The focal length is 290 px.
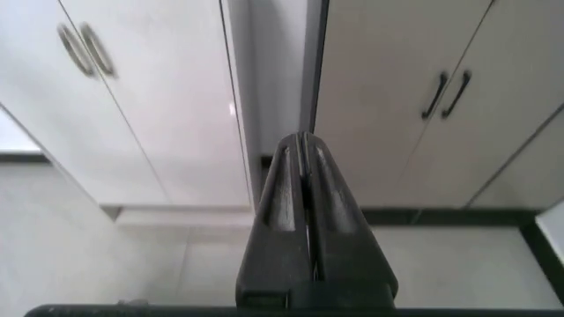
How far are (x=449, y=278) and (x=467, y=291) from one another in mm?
68

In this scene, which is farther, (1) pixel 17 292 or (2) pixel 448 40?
(1) pixel 17 292

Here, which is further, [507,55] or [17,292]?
[17,292]

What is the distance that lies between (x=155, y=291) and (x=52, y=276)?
0.361 meters

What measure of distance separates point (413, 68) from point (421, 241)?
2.417ft

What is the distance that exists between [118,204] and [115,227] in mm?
91

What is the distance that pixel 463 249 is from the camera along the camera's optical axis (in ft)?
3.561

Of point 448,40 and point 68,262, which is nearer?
point 448,40

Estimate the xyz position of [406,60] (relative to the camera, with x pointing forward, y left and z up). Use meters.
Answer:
(0.627, -0.278, 0.213)

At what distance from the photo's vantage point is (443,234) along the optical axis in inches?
43.82

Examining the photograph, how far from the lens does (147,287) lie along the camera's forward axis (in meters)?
0.977

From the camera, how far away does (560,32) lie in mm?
601

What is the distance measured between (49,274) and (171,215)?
0.435m

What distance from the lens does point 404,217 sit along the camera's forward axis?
3.804 feet

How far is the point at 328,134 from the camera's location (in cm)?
82.7

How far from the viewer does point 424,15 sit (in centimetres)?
54.5

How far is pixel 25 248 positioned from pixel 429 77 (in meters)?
1.409

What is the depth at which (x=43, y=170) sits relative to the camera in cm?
119.5

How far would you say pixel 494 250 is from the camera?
42.82 inches

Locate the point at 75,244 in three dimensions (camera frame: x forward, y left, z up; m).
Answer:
(1.039, 0.744, -0.318)

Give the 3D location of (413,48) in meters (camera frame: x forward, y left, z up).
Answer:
(0.605, -0.284, 0.230)
